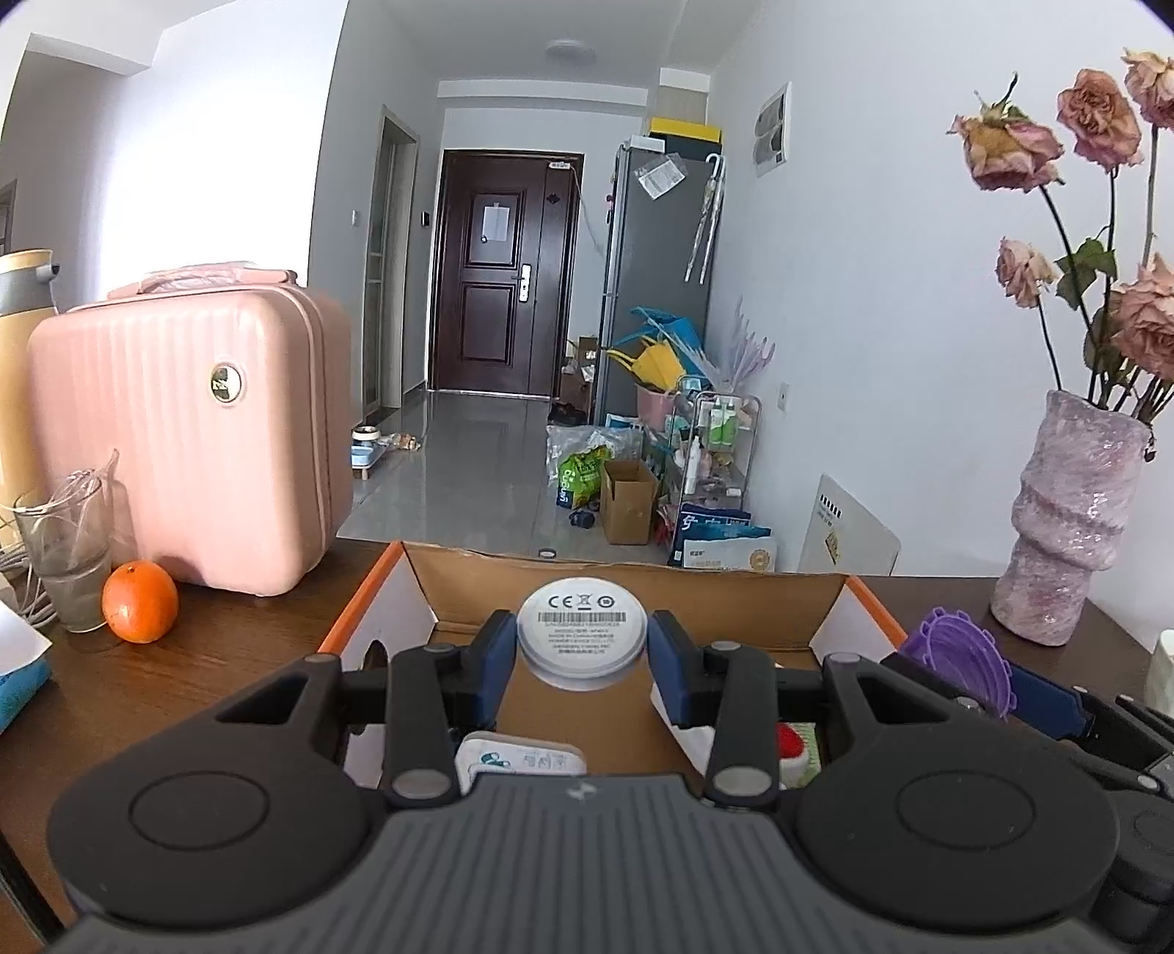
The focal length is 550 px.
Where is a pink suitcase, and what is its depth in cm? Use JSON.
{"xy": [218, 392], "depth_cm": 30.3}
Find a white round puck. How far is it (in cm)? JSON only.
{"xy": [580, 630], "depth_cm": 14.2}
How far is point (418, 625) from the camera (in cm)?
34.9
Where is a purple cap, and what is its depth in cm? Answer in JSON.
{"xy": [947, 643], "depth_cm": 16.2}
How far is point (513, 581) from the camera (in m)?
0.365
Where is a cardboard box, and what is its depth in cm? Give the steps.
Position in the image: (629, 488)
Edges: (601, 501), (655, 503)
Span in pixels = √((655 - 601)² + (503 - 501)²) = 54 px
Physical span ≈ 22.5 cm
Depth = focal length × physical span / span in pixels = 550 × 22.5 / 54 = 229.2 cm
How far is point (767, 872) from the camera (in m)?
0.043
